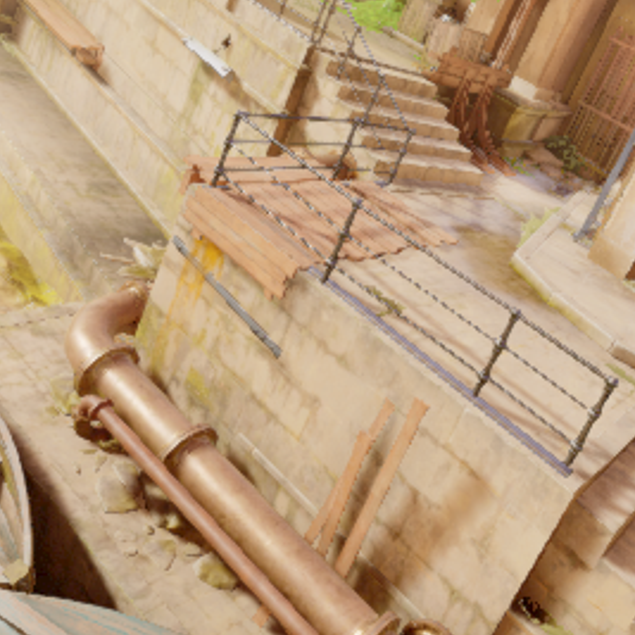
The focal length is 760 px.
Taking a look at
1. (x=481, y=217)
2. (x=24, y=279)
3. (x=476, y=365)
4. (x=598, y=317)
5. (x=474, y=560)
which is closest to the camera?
(x=474, y=560)

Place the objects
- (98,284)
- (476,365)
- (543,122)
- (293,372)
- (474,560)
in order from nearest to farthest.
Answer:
(474,560) → (476,365) → (293,372) → (98,284) → (543,122)

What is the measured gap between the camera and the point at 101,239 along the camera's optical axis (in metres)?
14.2

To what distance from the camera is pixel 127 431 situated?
8784mm

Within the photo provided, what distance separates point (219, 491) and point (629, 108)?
12.6 m

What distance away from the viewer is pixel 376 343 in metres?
7.59

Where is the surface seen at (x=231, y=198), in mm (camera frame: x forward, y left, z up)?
(8991, 913, 1410)

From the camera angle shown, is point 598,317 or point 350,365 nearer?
point 350,365

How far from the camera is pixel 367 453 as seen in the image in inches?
307

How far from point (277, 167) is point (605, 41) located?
1052 centimetres

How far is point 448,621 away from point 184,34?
11652mm

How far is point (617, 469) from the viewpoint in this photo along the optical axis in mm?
7280

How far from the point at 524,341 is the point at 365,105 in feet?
18.6

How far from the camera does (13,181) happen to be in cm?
1578

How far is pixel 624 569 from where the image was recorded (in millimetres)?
6560

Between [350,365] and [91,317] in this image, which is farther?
[91,317]

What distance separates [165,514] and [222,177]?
3.85 metres

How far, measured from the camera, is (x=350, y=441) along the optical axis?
801cm

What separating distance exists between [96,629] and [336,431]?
8.33 ft

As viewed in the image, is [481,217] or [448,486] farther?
[481,217]

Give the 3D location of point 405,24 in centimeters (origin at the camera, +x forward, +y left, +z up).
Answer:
(1700, -206, 687)

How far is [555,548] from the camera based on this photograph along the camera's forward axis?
6.87 meters

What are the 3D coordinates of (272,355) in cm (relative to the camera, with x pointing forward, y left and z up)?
(856, 40, -35)
